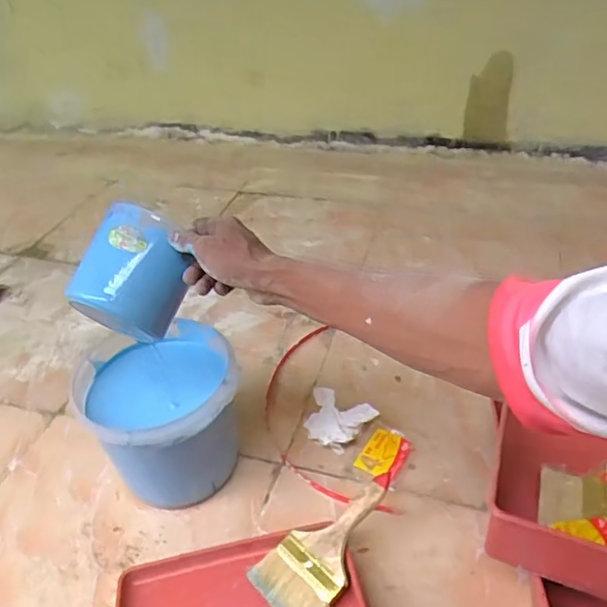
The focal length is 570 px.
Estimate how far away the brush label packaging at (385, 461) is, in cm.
84.3
